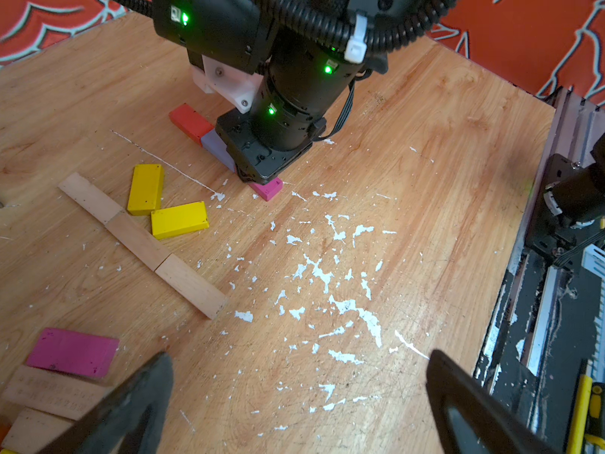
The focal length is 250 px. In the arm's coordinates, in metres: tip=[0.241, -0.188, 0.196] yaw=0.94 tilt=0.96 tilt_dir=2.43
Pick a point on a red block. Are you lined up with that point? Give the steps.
Red block: at (190, 122)
Where the gripper would land, going straight down: (279, 363)
Error right in the image ≈ -0.132 m
Error up in the image ≈ 0.275 m
Image right, in the arm's axes = (cos(yaw), sin(yaw)) = (cos(0.94), sin(0.94)) = (0.590, 0.808)
Image up, in the arm's axes = (-sin(yaw), cos(yaw)) = (-0.808, 0.590)
Move = error right · image right + error up · image up = -0.132 · (0.590, 0.808) + 0.275 · (-0.808, 0.590) = (-0.300, 0.056) m
Goal = tip + move = (0.241, -0.188) + (-0.300, 0.056) = (-0.059, -0.132) m
Distance to move = √((-0.300)² + 0.056²) = 0.305 m
Lined up (within 0.02 m)? 0.305 ≥ 0.02, so no
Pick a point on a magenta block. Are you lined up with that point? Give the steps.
Magenta block: at (72, 352)
Where the gripper would land, going straight down: (279, 363)
Error right in the image ≈ -0.184 m
Error up in the image ≈ 0.009 m
Image right, in the arm's axes = (cos(yaw), sin(yaw)) = (cos(0.94), sin(0.94)) = (0.590, 0.808)
Image up, in the arm's axes = (-sin(yaw), cos(yaw)) = (-0.808, 0.590)
Move = error right · image right + error up · image up = -0.184 · (0.590, 0.808) + 0.009 · (-0.808, 0.590) = (-0.116, -0.143) m
Goal = tip + move = (0.241, -0.188) + (-0.116, -0.143) = (0.125, -0.331) m
Distance to move = √((-0.116)² + (-0.143)²) = 0.184 m
Lined up (within 0.02 m)? 0.184 ≥ 0.02, so no
